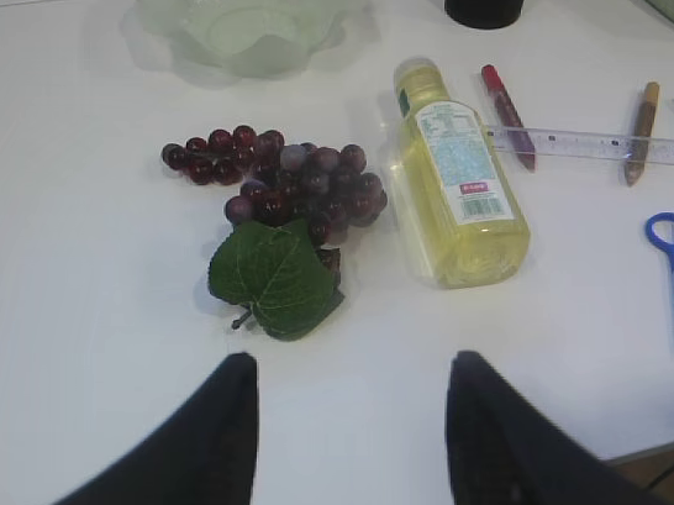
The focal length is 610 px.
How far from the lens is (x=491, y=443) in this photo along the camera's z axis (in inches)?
3.55

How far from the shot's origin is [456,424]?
11.0cm

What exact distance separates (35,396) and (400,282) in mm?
241

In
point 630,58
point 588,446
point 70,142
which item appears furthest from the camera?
point 630,58

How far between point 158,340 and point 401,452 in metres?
0.169

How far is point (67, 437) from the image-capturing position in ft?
1.177

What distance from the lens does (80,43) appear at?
1.955 ft

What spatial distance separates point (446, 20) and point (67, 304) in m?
0.455

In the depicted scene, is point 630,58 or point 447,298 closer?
point 447,298

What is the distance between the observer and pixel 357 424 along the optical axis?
1.191ft

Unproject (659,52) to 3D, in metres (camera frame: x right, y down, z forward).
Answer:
(0.315, -0.196, 0.591)

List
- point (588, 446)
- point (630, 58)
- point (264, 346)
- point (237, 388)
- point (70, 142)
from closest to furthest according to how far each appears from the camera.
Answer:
point (237, 388), point (588, 446), point (264, 346), point (70, 142), point (630, 58)

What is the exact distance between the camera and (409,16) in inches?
24.76

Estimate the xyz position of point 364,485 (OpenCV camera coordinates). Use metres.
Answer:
(0.015, 0.129, 0.342)

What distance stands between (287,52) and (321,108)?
0.059 meters

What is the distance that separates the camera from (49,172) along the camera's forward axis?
1.604ft

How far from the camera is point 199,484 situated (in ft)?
0.262

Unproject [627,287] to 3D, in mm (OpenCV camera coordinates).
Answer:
(201, 24, 422)

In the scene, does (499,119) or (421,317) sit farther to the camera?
(499,119)

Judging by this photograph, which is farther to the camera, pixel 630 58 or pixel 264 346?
pixel 630 58

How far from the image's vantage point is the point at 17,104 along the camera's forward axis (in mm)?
540

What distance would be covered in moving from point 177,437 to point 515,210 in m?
0.334

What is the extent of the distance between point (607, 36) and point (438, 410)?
44.6 centimetres
